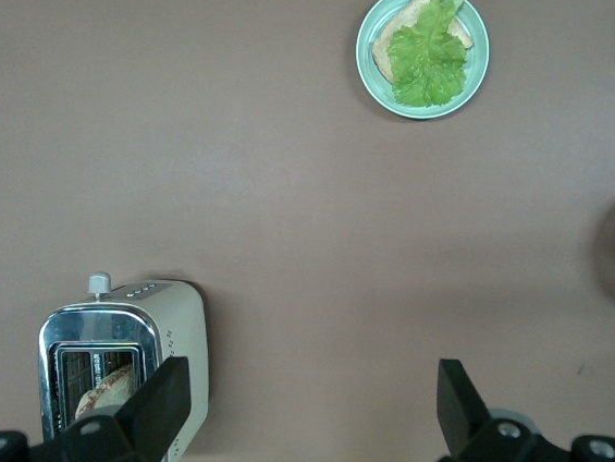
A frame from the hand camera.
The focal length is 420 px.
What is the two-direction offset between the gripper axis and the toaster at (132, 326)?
23.6cm left, 8.7cm down

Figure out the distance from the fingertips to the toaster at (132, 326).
41.2cm

